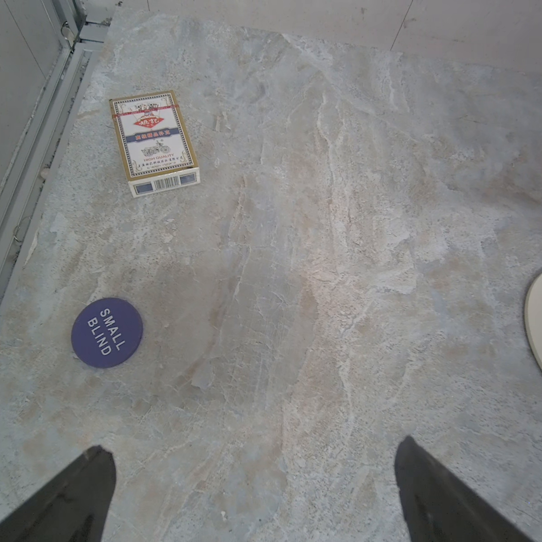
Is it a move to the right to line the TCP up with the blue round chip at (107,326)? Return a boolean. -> False
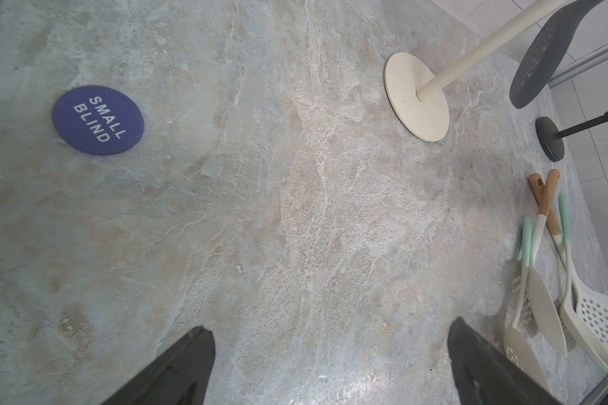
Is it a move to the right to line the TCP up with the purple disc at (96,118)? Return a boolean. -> False
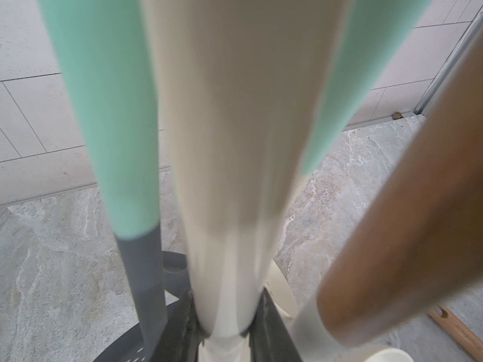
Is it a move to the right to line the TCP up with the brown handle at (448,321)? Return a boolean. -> True
